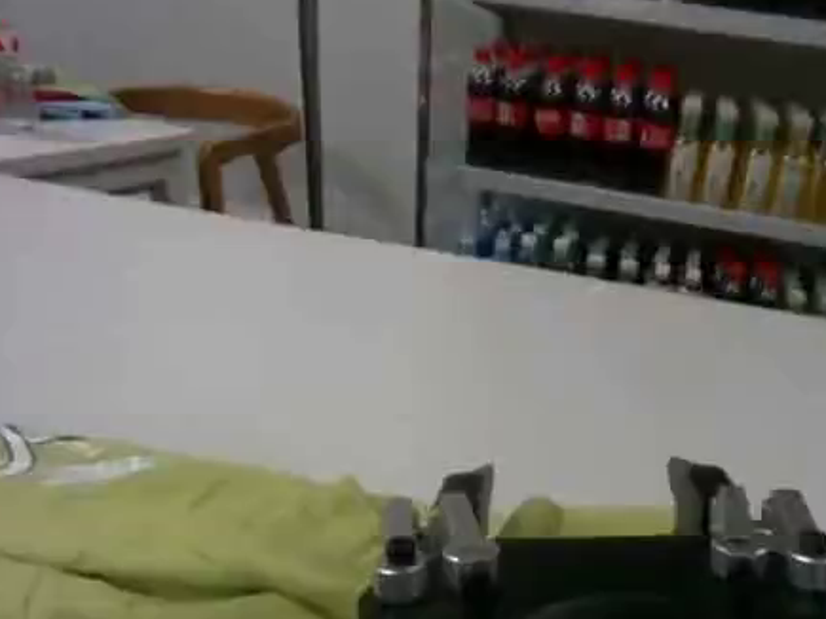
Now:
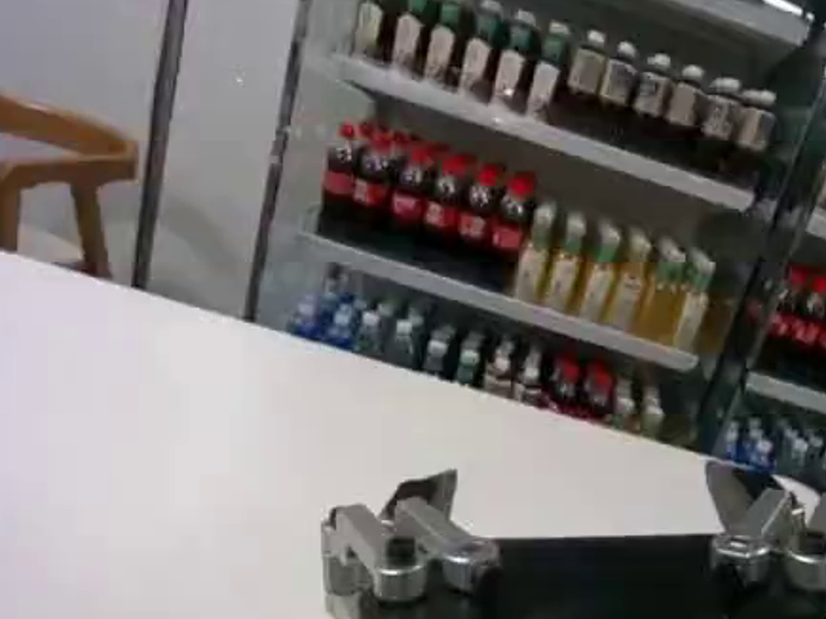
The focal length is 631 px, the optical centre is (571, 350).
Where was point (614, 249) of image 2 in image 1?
[772, 130]
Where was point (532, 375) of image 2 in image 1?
[695, 276]
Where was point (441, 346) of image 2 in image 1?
[600, 259]
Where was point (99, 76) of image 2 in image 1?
[256, 50]
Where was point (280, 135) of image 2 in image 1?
[422, 74]
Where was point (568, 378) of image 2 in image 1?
[733, 275]
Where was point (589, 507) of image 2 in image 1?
[800, 398]
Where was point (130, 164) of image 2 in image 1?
[295, 127]
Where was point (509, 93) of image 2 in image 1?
out of view
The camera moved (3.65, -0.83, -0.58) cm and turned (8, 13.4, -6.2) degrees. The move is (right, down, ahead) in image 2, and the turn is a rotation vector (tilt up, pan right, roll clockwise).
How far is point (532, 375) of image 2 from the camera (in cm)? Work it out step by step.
Match in image 1: (695, 276)
Lens distortion: small
Corrected for the turn = (695, 276) rotated by (-8, -13.4, 6.2) degrees = (548, 371)
Shift in x = 548 - 532 = 16 px
Pixels from centre = 548 - 571 = -23 px
Depth = (focal length × move right - pixels from centre × move ahead) / shift = (631 × 3.65 - (-23) × (-0.58)) / 16 = (2303.15 - 13.34) / 16 = 2289.81 / 16 = 143.1 cm
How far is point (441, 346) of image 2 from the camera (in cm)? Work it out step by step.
Match in image 1: (600, 259)
Lens distortion: small
Corrected for the turn = (600, 259) rotated by (-8, -13.4, 6.2) degrees = (457, 343)
Shift in x = 457 - 441 = 16 px
Pixels from centre = 457 - 571 = -114 px
Depth = (focal length × move right - pixels from centre × move ahead) / shift = (631 × 3.65 - (-114) × (-0.58)) / 16 = (2303.15 - 66.12) / 16 = 2237.03 / 16 = 139.8 cm
